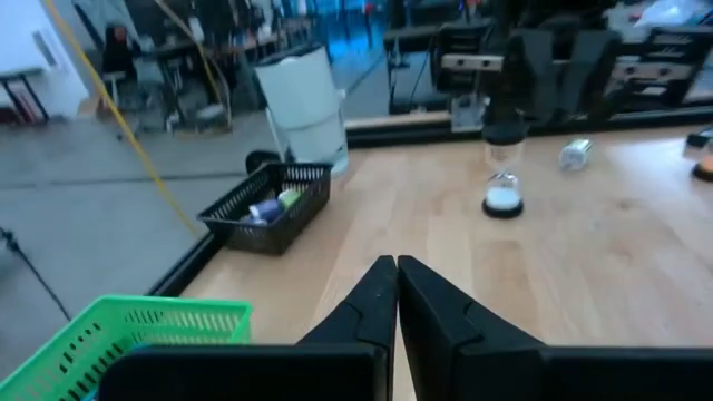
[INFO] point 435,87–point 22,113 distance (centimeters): 699
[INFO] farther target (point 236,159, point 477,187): point 236,159
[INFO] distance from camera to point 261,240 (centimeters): 40
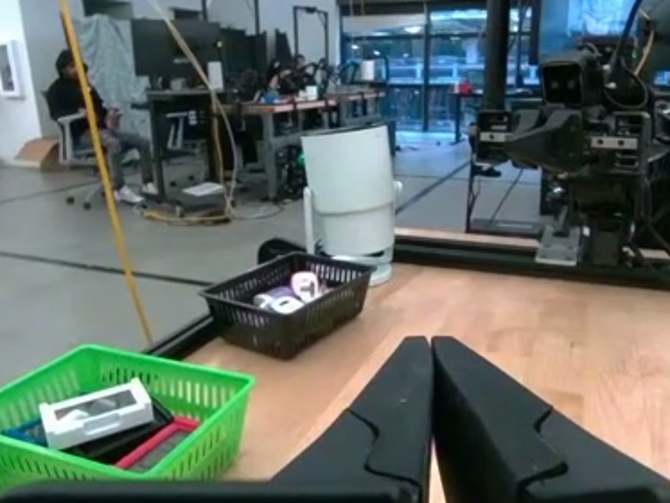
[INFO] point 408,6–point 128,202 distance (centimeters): 278
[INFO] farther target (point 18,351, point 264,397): point 18,351
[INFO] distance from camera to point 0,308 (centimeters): 281
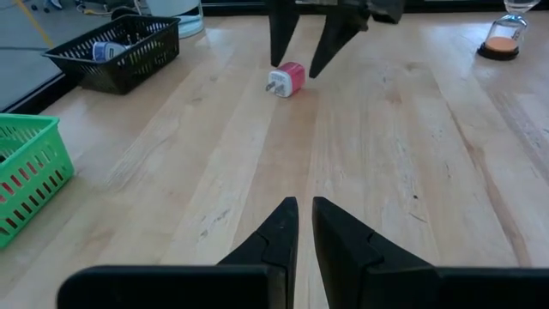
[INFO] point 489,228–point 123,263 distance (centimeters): 26
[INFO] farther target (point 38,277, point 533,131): point 533,131
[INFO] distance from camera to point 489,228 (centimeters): 19
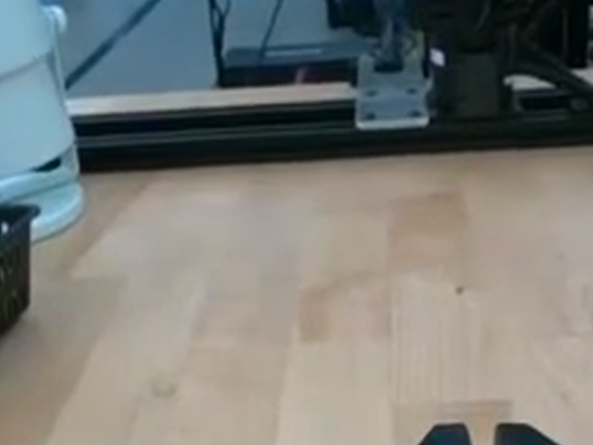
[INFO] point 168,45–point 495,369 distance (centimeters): 340
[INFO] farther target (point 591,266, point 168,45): point 168,45
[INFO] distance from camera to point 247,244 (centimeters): 51
